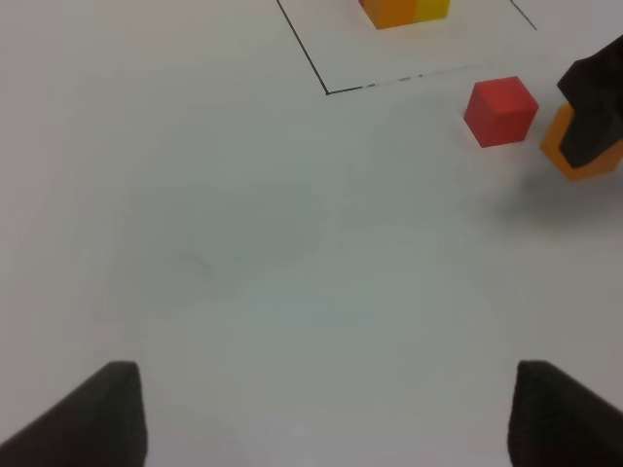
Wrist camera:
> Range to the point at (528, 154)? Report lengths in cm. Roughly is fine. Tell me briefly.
In camera coordinates, the point at (528, 154) has a depth of 50cm.
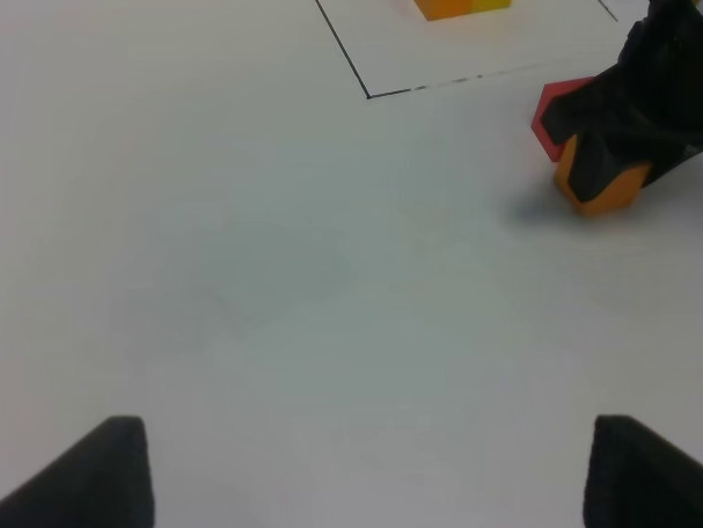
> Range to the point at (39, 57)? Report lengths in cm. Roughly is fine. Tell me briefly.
In camera coordinates, the point at (39, 57) has a depth of 55cm.
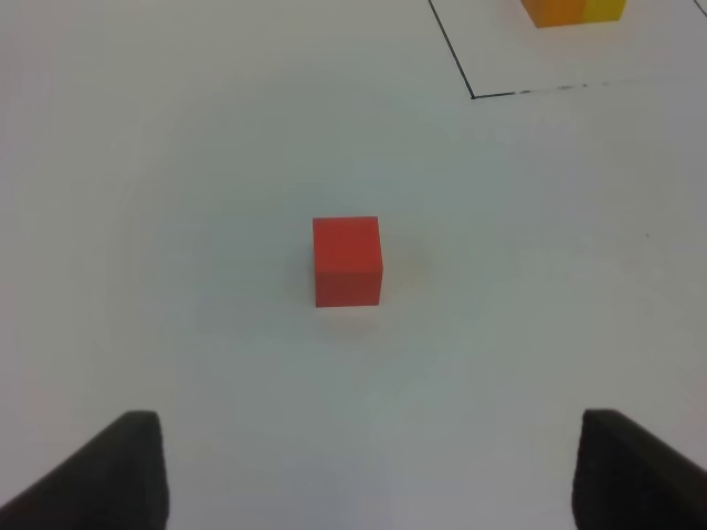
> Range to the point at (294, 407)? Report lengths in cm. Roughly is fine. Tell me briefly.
In camera coordinates, the point at (294, 407) has a depth of 37cm.
